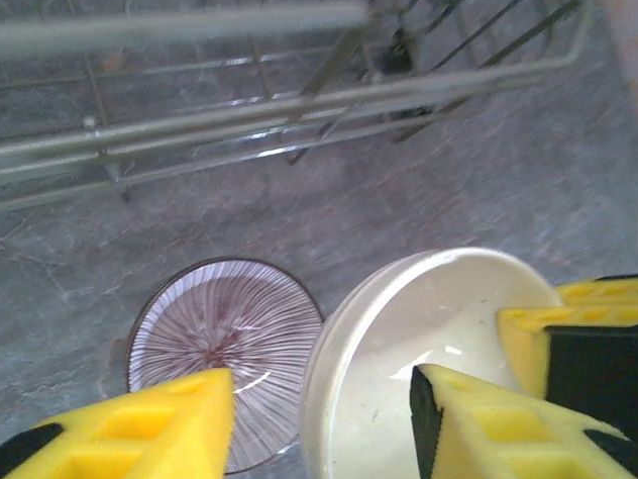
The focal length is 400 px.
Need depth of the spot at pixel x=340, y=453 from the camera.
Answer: 14.5 centimetres
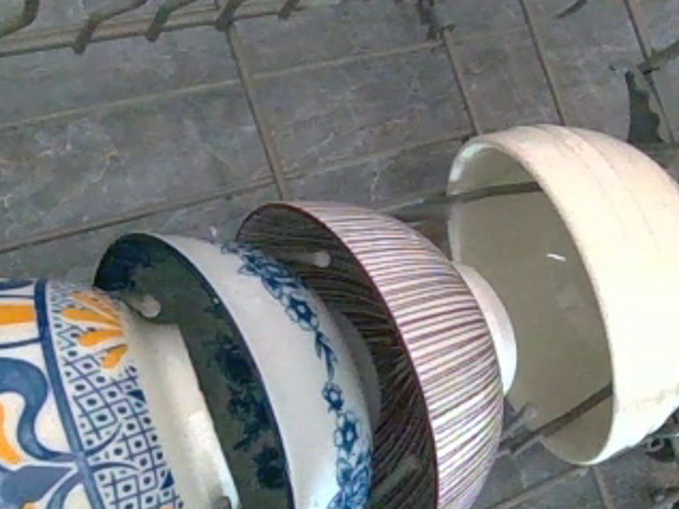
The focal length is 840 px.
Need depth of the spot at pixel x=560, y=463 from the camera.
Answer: 36.6 centimetres
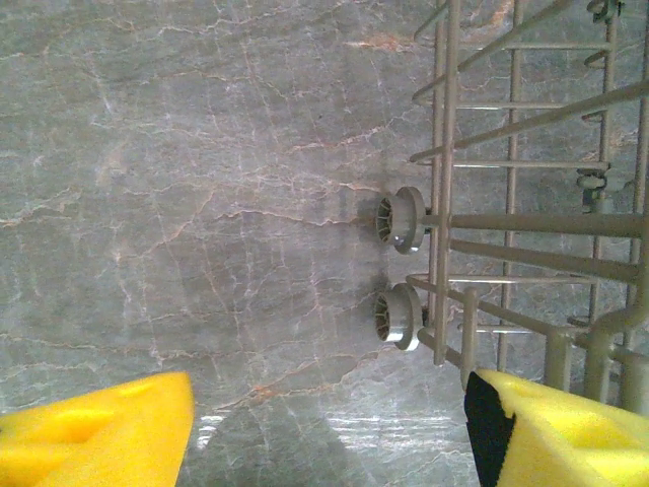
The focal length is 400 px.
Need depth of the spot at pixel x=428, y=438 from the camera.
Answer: 24.5 centimetres
